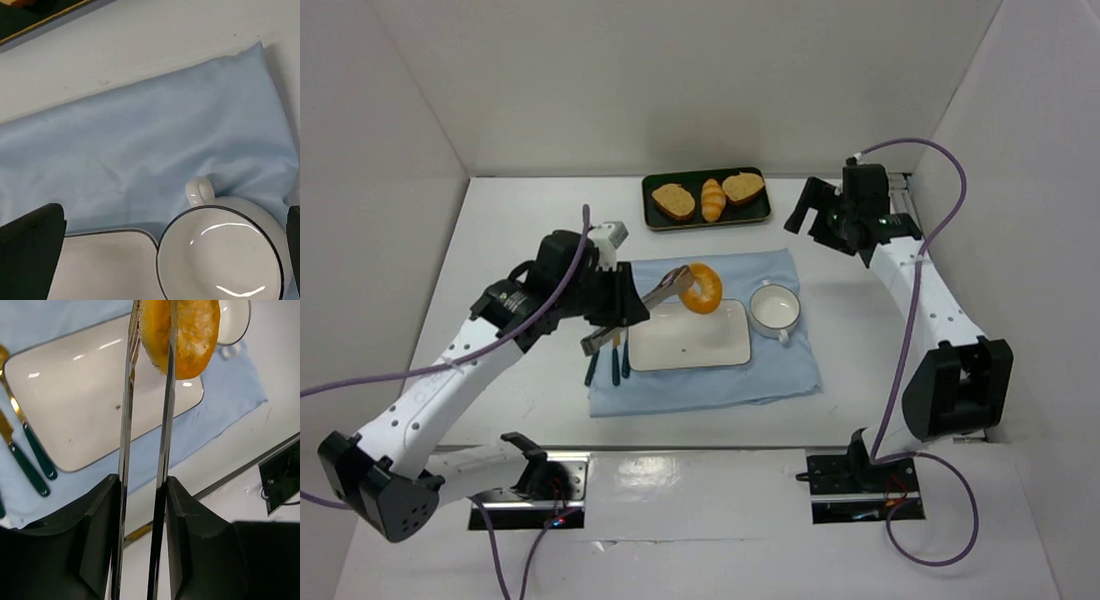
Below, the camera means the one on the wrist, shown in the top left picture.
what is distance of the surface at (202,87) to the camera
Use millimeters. 330 mm
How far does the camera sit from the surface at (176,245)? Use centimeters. 32.9 cm
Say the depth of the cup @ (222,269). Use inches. 13.3 in
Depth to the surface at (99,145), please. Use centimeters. 39.6 cm
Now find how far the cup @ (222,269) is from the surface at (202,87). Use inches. 6.3 in
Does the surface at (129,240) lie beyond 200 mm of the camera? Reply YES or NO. YES
